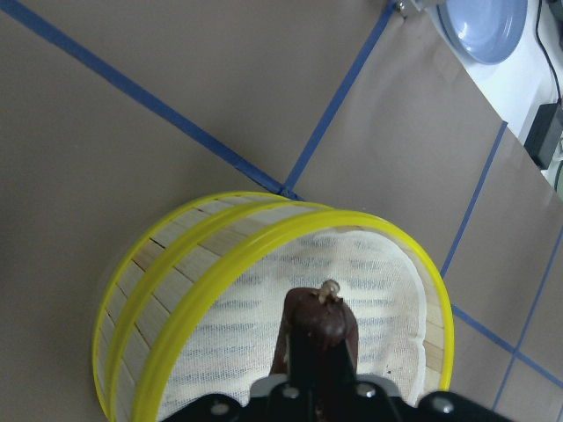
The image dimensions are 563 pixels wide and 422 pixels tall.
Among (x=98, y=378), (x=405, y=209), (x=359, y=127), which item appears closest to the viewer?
(x=98, y=378)

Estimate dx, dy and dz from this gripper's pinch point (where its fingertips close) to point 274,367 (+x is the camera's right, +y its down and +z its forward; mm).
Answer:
(-16, 7, 8)

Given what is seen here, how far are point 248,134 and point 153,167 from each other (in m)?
0.079

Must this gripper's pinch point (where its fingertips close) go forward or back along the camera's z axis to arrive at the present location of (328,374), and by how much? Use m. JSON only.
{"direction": "back", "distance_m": 0.029}

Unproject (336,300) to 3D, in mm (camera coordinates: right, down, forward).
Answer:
(20, 36, 161)

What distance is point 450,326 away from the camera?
289mm

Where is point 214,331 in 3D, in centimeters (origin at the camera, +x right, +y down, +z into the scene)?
(-4.0, 6.8, 22.7)

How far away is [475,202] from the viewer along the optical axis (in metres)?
0.496

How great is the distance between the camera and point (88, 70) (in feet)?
0.842

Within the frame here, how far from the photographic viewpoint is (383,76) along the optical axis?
0.389 metres

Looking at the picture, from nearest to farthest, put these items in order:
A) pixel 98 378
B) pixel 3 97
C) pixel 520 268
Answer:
pixel 3 97, pixel 98 378, pixel 520 268

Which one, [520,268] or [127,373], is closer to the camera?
[127,373]

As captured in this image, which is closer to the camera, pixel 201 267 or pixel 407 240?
pixel 201 267

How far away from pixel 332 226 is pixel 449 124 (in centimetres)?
29.2

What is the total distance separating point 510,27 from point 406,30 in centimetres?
26.1

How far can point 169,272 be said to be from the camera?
22.6 cm

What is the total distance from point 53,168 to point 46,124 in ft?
0.088

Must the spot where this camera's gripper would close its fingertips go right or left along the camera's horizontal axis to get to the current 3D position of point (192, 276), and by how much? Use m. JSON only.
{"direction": "left", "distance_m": 0.059}

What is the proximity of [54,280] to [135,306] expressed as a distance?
7.3 cm

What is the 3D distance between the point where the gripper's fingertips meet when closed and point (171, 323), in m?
0.070

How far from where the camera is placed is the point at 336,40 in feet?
1.167

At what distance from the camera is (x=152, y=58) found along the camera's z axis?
0.277 metres

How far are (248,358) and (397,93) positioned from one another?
0.291m

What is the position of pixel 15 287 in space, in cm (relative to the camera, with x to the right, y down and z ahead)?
(-16.6, 4.8, 24.9)

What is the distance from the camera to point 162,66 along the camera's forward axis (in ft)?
0.919

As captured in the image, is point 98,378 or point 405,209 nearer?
point 98,378

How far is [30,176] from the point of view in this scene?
0.246 m
